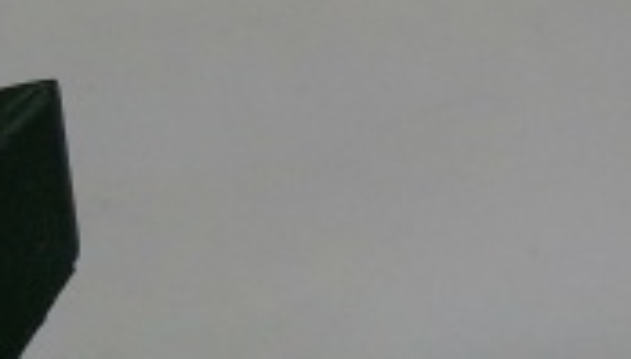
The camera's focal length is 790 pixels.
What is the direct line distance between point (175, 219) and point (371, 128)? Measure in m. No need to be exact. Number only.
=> 0.08
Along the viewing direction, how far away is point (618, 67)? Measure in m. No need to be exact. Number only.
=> 0.33
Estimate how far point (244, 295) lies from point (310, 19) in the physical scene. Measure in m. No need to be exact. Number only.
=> 0.15
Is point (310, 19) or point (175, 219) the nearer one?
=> point (175, 219)
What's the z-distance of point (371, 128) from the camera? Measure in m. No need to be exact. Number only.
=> 0.29
